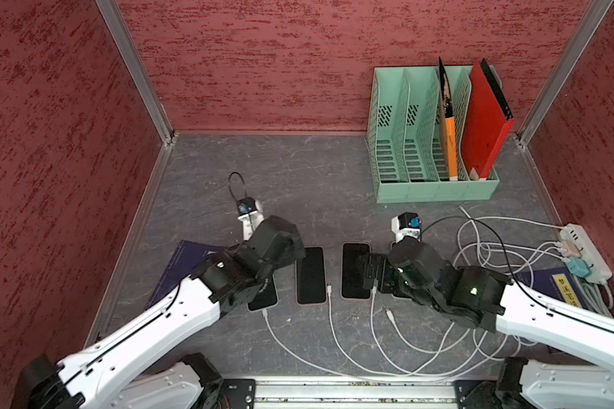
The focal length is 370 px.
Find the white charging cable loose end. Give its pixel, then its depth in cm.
(410, 344), 82.0 cm
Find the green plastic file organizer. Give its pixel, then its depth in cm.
(409, 161), 115.5 cm
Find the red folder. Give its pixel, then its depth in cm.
(487, 119), 93.0 cm
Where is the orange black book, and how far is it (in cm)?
(449, 139), 89.3 cm
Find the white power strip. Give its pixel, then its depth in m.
(600, 272), 0.900 m
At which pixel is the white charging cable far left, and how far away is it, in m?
(284, 348), 0.818 m
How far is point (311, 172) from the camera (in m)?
1.138
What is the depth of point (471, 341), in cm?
83.0
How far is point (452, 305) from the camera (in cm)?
54.5
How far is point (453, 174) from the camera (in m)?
0.998
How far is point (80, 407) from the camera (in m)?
0.391
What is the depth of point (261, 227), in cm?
58.8
